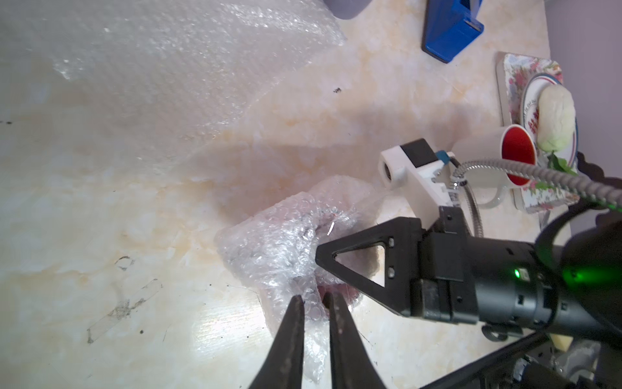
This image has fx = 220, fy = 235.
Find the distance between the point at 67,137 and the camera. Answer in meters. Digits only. 0.200
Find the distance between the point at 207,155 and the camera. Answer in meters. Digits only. 0.240
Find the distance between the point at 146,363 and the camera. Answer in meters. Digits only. 0.211
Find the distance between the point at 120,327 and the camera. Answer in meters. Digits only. 0.206
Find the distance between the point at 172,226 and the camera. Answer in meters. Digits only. 0.225
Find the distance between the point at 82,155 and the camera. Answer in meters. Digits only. 0.203
